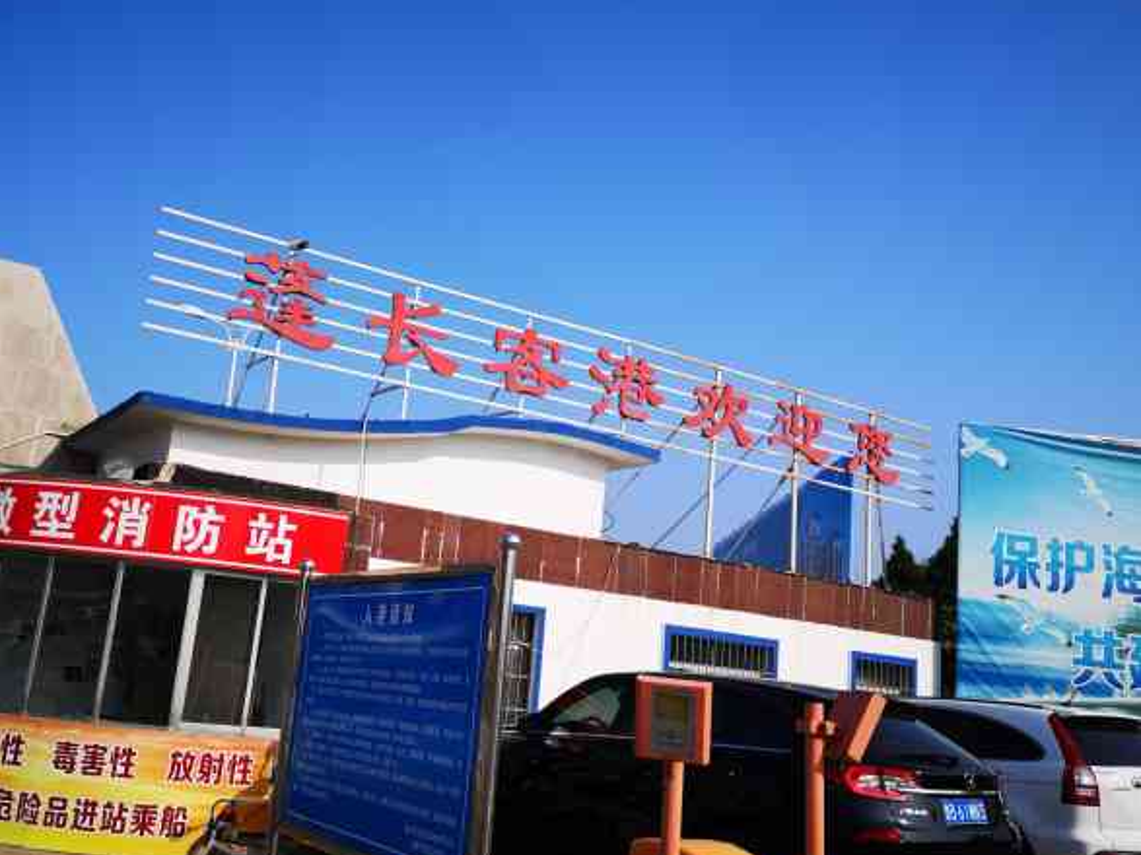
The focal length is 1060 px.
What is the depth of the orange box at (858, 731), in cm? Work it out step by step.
Edges: (867, 690), (842, 761)
Physical span ≈ 26.6 cm
Span in the image = √((867 - 842)² + (761 - 690)²) = 75 px
Depth = focal length · physical span / span in the image = 1060 · 26.6 / 75 = 375.9 cm
